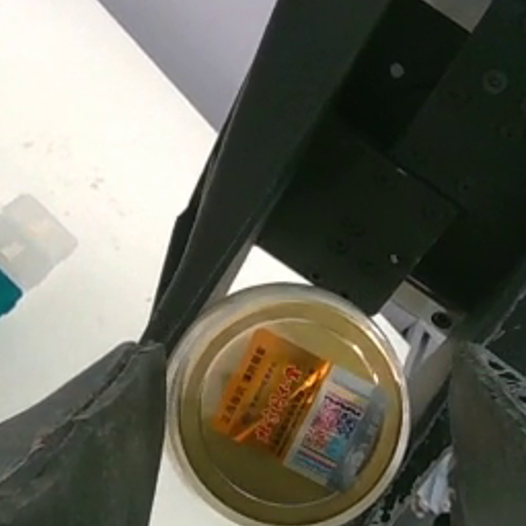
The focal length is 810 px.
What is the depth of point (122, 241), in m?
0.501
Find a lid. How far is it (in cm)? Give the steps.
Position in the image: (288, 399)
Edges: (169, 408), (407, 408)
Size in the image = 407 - 169 = 238 px
True size: about 3.9 cm
Distance = focal length * true size / size in the image = 810 * 3.9 / 238 = 13.3 cm
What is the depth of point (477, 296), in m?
0.210
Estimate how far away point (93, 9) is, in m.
0.647
